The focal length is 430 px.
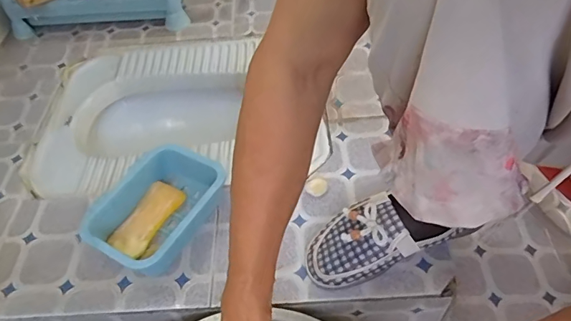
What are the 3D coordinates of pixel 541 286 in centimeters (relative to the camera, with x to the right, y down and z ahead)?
(36.9, 18.2, 62.1)

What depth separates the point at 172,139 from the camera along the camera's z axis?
83.7 cm

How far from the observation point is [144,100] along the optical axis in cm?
83.1

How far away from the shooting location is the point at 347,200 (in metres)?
0.603

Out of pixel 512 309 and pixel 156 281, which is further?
pixel 512 309

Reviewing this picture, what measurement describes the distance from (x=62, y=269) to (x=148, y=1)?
57.0cm

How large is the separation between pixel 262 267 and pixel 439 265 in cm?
27.3

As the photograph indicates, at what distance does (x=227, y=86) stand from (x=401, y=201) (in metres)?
0.648

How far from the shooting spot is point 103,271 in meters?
0.561

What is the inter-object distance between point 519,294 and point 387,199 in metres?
0.271

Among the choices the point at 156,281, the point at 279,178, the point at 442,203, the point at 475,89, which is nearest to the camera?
the point at 475,89

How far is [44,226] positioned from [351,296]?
0.437 metres

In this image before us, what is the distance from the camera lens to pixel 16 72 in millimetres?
876

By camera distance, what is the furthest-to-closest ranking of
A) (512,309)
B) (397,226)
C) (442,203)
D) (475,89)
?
(512,309)
(397,226)
(442,203)
(475,89)

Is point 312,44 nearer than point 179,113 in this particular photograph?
Yes

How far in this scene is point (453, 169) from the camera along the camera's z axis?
218mm

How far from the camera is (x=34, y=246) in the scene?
1.952 feet

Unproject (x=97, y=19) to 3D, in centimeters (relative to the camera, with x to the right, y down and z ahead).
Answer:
(-40.4, -30.3, 92.5)

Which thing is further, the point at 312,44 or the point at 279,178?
the point at 279,178

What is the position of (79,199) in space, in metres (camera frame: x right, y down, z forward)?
(-0.312, 0.059, 0.653)

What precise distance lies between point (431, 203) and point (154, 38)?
0.804 m

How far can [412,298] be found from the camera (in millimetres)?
519

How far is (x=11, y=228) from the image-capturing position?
619 mm
